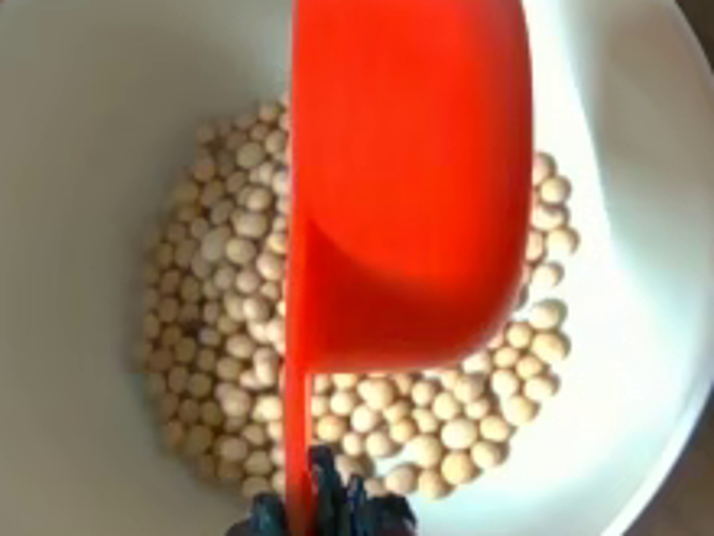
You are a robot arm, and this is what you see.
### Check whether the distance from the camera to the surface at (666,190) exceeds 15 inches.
No.

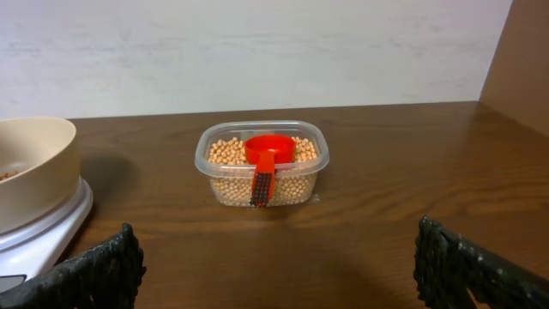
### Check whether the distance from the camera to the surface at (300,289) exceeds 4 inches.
Yes.

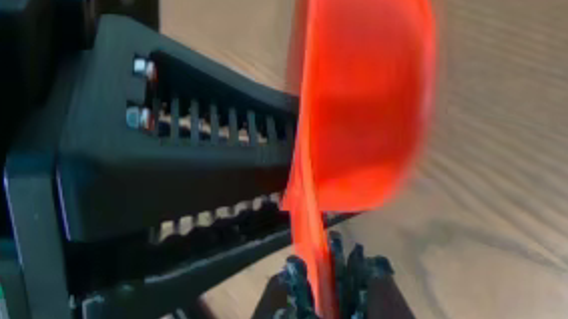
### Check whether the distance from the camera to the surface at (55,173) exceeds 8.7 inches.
No.

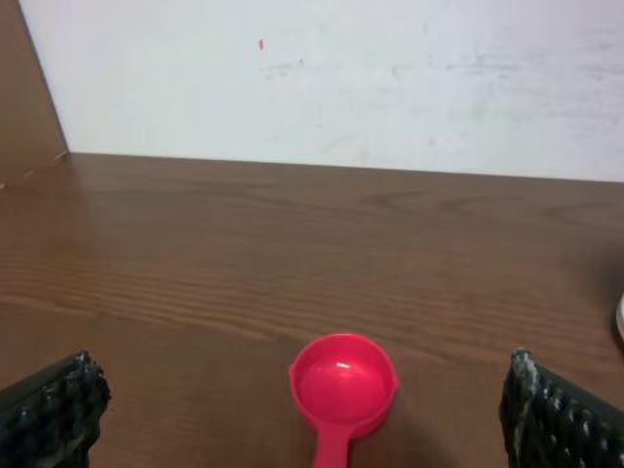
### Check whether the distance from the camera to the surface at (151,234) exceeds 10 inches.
Yes.

